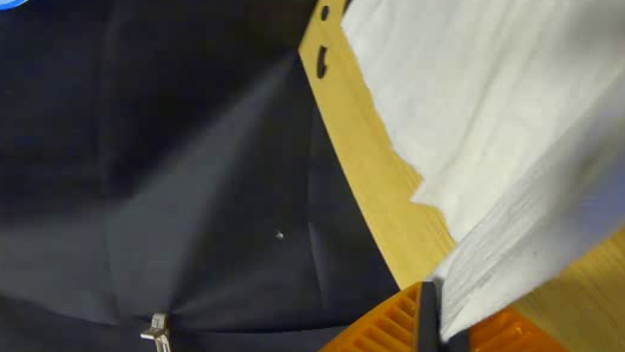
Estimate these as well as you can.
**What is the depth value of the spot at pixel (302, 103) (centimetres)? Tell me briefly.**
The camera is 63.6 centimeters from the spot at pixel (302, 103).

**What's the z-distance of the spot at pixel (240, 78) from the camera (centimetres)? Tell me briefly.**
57.7 centimeters.

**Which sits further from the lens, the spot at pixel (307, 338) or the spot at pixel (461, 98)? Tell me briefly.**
The spot at pixel (307, 338) is the more distant one.

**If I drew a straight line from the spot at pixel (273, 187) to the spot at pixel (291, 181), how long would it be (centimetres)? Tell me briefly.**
Looks like 3.3 centimeters.

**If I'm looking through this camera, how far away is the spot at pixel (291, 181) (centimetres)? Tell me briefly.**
Roughly 65.2 centimeters.

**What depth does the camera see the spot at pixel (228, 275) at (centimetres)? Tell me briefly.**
Roughly 62.1 centimeters.

